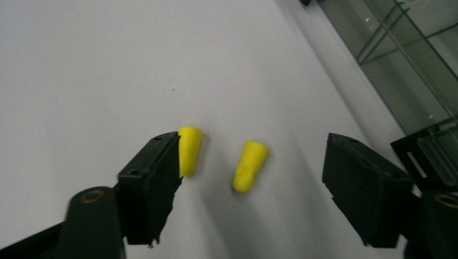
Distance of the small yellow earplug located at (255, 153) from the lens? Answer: 112 mm.
